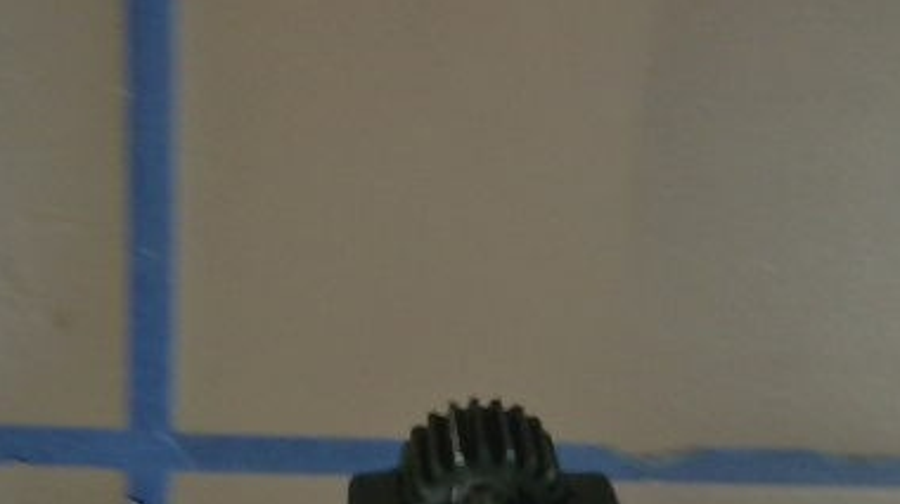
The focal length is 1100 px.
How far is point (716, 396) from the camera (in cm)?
25.9
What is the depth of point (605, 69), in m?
0.233
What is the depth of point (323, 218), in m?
0.237
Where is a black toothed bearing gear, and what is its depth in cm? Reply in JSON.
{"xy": [479, 472], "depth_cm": 13.7}
